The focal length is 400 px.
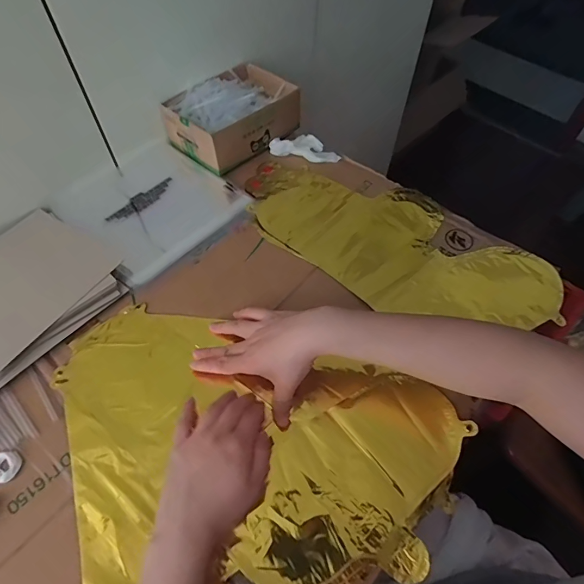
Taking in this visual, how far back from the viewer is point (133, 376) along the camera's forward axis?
43.8 cm

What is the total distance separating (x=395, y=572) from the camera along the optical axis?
0.351 m

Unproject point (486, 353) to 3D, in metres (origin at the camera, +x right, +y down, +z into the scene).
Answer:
(0.170, 0.053, 0.348)

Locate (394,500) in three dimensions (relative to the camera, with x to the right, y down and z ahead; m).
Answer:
(0.099, 0.201, 0.384)

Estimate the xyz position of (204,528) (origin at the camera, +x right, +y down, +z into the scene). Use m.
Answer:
(-0.067, 0.182, 0.308)

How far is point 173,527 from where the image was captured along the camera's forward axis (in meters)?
0.295

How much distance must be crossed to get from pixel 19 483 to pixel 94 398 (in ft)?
0.316

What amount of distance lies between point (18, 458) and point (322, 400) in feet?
1.015

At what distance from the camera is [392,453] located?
40.7cm

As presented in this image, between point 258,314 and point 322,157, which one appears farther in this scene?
point 322,157

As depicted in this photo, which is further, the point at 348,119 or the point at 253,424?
the point at 348,119

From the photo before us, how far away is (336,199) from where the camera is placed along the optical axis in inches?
23.46

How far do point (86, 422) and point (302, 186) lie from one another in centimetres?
42.4

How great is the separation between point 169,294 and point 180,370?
11.0cm

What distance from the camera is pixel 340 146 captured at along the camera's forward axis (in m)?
1.403

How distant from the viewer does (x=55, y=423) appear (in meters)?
0.411

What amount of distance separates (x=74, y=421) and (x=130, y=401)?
0.189ft

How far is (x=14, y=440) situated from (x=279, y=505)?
274 mm

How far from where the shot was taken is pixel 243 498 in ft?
1.112

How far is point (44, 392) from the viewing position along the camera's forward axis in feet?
1.409

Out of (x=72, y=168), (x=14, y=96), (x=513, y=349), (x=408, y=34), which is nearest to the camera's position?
(x=513, y=349)

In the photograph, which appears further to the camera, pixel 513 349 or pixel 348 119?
pixel 348 119

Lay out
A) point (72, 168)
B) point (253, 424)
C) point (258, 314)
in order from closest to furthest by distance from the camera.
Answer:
point (253, 424), point (258, 314), point (72, 168)
